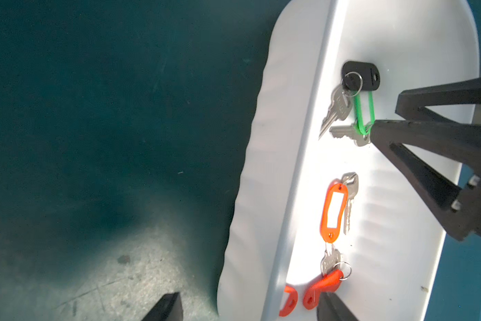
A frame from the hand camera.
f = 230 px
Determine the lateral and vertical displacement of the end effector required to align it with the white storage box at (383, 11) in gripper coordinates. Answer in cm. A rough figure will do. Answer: right 8 cm, up 10 cm
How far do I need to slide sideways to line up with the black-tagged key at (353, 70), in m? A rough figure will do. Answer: right 0.08 m
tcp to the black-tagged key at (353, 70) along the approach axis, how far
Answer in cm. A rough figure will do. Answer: around 12 cm
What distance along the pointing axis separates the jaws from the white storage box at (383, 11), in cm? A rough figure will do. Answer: around 10 cm
